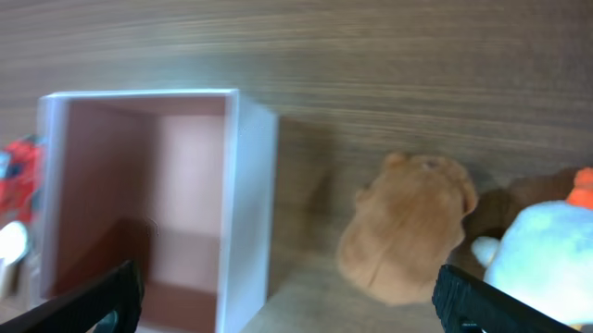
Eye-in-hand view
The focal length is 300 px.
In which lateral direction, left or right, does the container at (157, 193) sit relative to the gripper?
left
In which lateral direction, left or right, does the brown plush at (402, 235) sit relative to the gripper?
right
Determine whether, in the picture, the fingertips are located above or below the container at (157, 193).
below
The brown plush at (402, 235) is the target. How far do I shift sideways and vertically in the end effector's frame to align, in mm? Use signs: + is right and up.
(65, -42)
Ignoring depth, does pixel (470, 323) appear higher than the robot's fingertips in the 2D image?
no
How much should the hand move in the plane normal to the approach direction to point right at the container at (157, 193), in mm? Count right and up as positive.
(-150, -93)
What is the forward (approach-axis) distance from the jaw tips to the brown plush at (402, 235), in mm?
74
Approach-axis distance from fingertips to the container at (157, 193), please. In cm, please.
21
